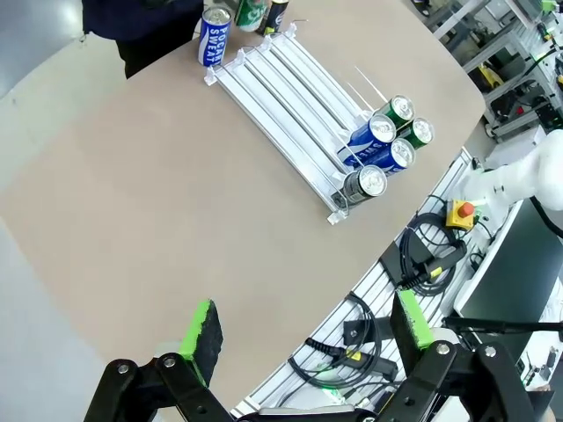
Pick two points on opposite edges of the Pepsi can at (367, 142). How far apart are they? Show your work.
Physical size: about 4.9 cm
Opposite edges: (357, 129), (375, 151)
Size in pixels = sqrt((375 - 357)^2 + (151 - 129)^2) = 28 px
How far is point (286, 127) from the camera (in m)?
0.600
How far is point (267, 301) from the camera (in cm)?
54.5
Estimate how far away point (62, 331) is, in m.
1.137
